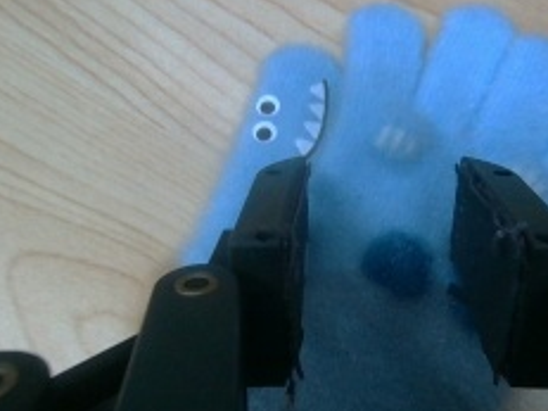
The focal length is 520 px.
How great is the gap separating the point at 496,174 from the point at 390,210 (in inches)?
1.02

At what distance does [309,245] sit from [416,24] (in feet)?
0.224

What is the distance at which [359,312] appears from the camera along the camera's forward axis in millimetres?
100

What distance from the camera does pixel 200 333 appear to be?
0.064 m

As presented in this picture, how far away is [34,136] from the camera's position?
0.436 ft

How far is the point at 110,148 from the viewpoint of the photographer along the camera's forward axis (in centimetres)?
12.9

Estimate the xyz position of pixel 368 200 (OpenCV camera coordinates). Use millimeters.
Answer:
(20, -1, 107)

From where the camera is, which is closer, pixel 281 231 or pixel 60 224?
pixel 281 231

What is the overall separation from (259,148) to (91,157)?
0.140 ft

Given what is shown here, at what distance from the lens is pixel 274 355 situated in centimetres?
7.7

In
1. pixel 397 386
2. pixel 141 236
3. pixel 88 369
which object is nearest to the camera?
pixel 88 369

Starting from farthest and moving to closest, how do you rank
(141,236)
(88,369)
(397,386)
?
(141,236)
(397,386)
(88,369)

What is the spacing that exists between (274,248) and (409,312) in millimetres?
40

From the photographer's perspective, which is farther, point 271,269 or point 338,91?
point 338,91

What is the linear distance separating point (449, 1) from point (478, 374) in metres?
0.097

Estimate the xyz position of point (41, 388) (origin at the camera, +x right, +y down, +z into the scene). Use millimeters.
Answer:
(-26, 20, 61)

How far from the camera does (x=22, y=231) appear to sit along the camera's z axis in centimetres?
12.3

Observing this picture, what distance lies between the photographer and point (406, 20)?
0.128m

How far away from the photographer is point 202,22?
5.55 inches

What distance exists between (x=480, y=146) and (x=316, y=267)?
0.046 metres

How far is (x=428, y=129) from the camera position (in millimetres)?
112

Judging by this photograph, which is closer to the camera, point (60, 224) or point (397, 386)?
point (397, 386)

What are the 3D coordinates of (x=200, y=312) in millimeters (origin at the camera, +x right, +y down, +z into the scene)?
(-9, 14, 68)
